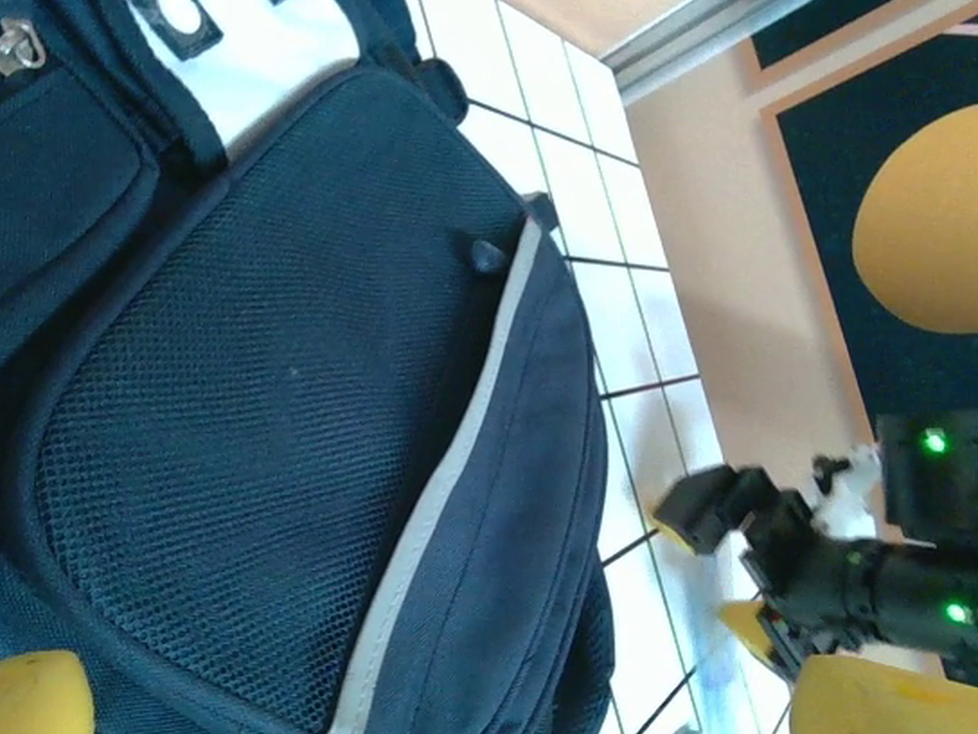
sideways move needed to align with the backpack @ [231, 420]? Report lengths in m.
0.052 meters to the left.
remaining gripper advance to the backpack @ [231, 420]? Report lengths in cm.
9.2 centimeters.
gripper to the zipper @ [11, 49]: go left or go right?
Left.
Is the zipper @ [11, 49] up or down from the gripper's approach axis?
Up.
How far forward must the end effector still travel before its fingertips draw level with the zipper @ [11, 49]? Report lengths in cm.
11.7 centimeters.
